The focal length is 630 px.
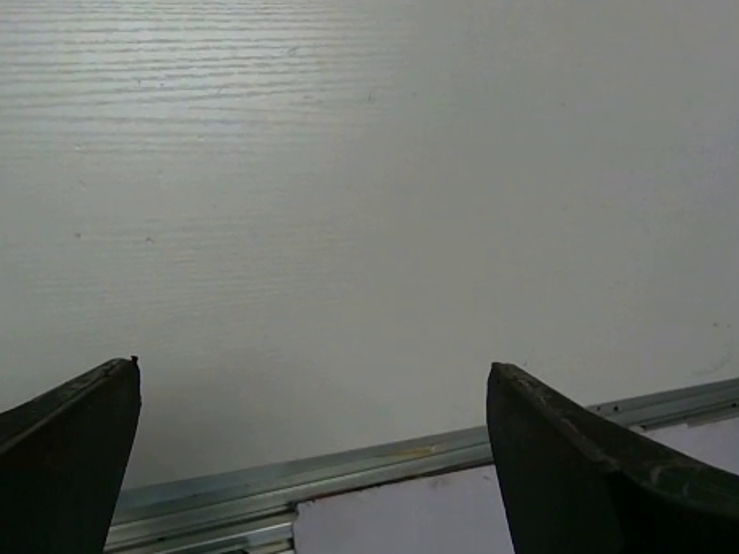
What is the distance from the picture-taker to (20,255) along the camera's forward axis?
298 millimetres

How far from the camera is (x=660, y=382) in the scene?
453mm

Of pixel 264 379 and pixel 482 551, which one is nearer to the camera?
pixel 264 379

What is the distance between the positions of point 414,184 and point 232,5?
0.443 feet

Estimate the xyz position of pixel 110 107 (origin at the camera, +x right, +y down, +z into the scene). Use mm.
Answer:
(-127, -83, 305)

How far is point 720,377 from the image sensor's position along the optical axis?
473 millimetres

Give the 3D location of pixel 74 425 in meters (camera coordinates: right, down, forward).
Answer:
(-0.053, 0.027, 0.110)

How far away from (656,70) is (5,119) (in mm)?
380

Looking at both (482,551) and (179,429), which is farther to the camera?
(482,551)

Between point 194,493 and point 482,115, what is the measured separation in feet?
0.893

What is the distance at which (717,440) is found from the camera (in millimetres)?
472

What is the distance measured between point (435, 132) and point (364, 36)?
0.066 m

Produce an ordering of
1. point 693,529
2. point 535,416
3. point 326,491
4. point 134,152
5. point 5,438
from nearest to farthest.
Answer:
point 693,529 → point 5,438 → point 535,416 → point 134,152 → point 326,491

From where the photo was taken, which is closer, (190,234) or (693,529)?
(693,529)

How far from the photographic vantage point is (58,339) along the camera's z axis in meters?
0.308

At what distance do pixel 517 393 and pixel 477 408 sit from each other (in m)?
0.286

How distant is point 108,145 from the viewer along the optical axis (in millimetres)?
307

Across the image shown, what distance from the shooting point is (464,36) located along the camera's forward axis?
36.7 centimetres

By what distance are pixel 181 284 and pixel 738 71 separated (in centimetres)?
39.0

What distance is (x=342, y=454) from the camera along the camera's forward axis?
372 mm

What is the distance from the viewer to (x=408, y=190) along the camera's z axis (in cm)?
36.6

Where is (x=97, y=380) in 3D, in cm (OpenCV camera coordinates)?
(-5.5, 2.1, 12.3)

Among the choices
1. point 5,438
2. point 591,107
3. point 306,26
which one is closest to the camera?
point 5,438
